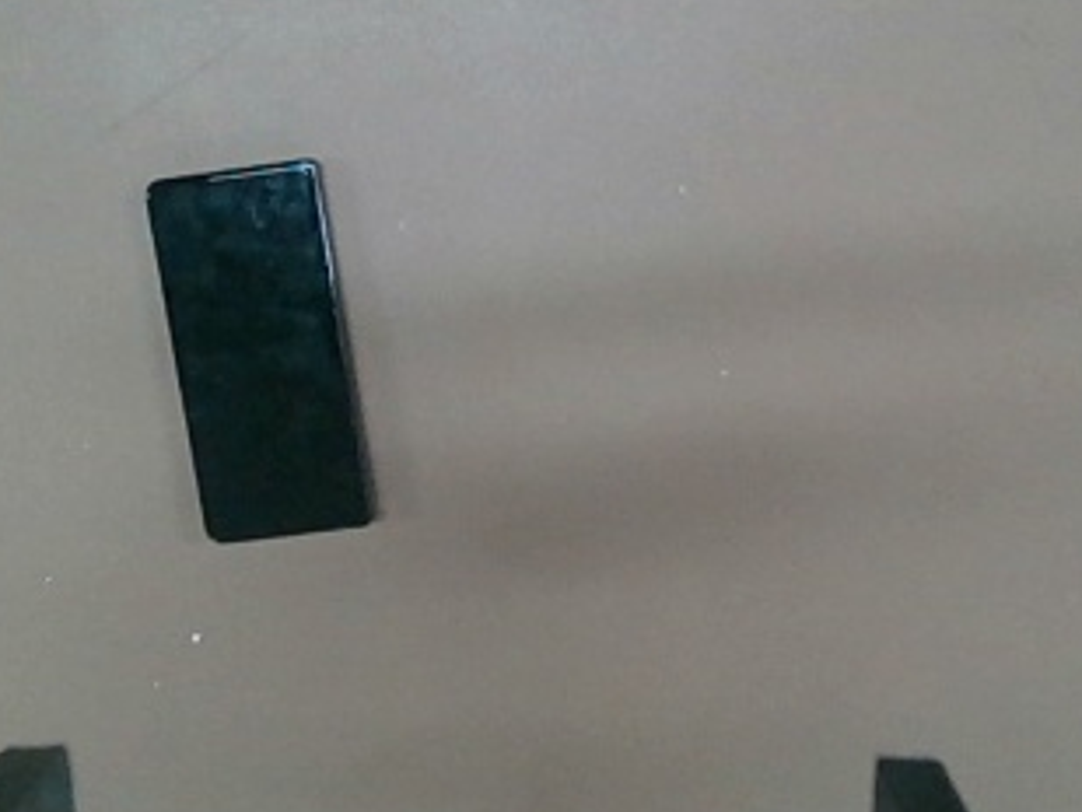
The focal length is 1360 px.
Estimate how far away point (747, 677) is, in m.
0.60
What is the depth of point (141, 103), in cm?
55.7
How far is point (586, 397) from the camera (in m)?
0.58
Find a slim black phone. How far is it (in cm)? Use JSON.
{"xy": [257, 348], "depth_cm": 56.6}
